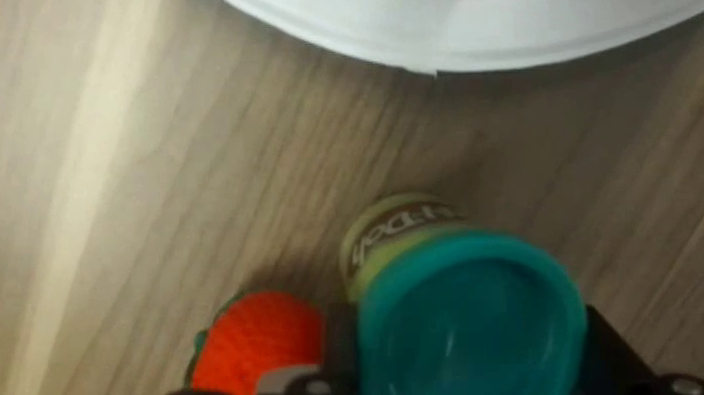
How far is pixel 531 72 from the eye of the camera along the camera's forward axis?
0.188 metres

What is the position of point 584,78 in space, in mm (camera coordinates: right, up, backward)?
(58, 30, -189)

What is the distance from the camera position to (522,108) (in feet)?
0.627

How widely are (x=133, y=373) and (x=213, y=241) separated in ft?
0.162

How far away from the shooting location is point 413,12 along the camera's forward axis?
166 mm

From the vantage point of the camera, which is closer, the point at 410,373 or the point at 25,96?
the point at 410,373

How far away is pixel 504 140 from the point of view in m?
0.193

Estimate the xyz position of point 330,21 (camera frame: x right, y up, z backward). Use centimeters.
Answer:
(-0.5, 3.9, -16.5)

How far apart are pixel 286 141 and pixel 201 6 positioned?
39mm

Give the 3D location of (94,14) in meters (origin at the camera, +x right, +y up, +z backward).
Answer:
(-0.064, 0.045, -0.183)

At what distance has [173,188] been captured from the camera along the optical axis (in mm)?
196

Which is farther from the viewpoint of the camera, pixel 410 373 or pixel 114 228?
pixel 114 228

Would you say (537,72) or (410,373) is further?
(537,72)

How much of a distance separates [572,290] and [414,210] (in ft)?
0.144

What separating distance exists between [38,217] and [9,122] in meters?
0.026

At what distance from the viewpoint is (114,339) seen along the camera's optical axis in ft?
0.685

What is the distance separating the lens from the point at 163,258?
0.202 m

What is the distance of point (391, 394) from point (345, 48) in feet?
0.255

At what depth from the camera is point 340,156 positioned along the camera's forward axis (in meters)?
0.194

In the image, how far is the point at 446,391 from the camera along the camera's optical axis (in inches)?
6.34

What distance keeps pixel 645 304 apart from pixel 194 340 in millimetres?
129
